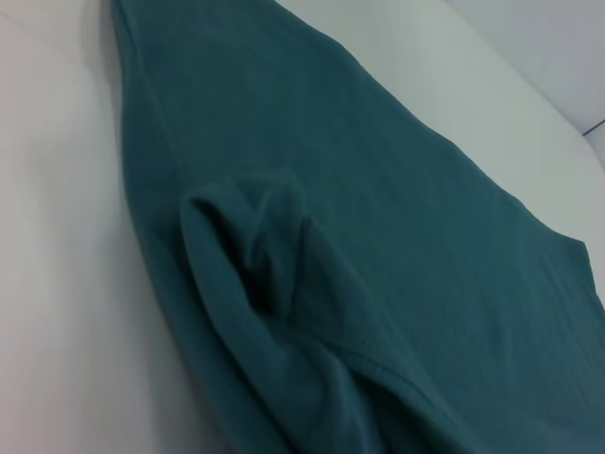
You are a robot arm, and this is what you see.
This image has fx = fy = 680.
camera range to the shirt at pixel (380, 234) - 40.1 centimetres
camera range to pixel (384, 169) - 46.0 centimetres
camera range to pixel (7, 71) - 25.5 centimetres
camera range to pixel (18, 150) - 23.8 centimetres
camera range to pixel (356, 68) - 52.2 centimetres
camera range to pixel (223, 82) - 36.4 centimetres
